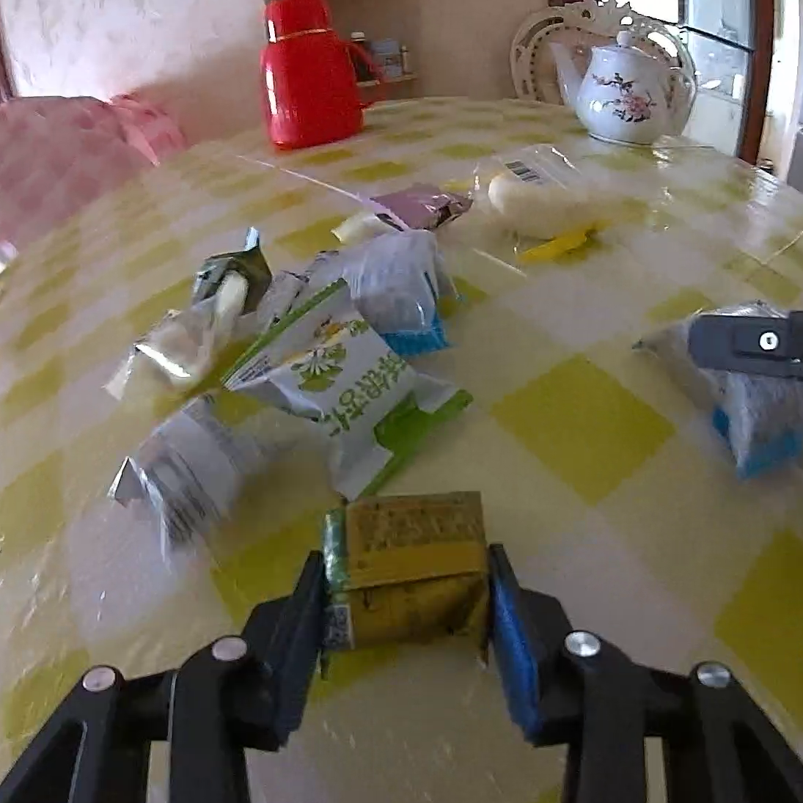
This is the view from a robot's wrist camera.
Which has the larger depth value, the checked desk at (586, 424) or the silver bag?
the checked desk
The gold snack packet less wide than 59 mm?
yep
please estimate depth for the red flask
about 422 mm
